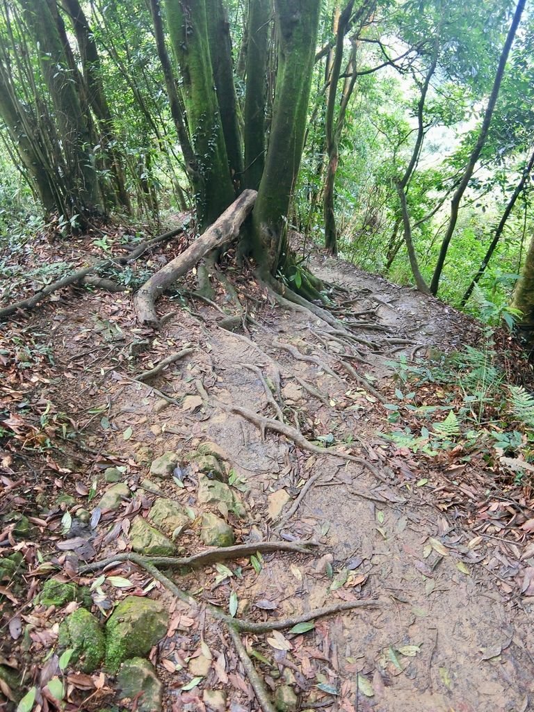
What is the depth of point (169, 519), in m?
2.91
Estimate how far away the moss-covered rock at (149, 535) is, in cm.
269.9
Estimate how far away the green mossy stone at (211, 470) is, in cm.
345.3
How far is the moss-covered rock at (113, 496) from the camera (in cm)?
298.8
